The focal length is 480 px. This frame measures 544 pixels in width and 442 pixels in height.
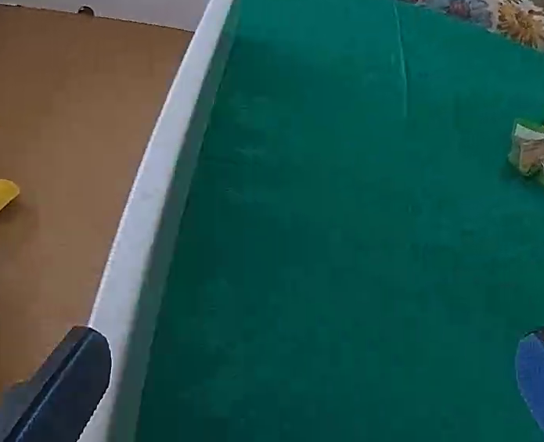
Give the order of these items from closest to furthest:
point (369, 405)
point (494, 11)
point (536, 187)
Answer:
point (369, 405) → point (536, 187) → point (494, 11)

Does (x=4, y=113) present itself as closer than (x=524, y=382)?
No

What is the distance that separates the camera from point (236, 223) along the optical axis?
32.7cm

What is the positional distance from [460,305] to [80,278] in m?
0.25

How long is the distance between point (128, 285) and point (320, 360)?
0.15 m

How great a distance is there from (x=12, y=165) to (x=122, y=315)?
0.694ft

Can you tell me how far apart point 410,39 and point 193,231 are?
15.13 inches

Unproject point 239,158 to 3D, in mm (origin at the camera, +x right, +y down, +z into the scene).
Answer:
(-25, -47, 364)

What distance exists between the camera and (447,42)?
559mm

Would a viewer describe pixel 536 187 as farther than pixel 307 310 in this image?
Yes

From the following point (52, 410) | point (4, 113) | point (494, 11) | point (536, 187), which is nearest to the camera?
point (52, 410)

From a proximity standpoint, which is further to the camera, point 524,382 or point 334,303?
point 334,303

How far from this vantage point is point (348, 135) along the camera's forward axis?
1.327ft

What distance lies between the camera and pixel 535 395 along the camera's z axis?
93 millimetres

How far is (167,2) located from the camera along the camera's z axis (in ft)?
1.39

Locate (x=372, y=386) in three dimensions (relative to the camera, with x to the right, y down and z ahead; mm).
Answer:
(58, 100, 273)

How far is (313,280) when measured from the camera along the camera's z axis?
31.1 cm

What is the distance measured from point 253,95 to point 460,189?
0.20 meters

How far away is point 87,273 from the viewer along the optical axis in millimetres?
279

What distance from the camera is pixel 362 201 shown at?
0.36 metres

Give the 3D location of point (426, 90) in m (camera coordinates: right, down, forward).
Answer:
(0.162, -0.137, 0.477)

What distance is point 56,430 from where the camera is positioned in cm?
8.4

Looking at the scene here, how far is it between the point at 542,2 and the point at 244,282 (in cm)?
118.4
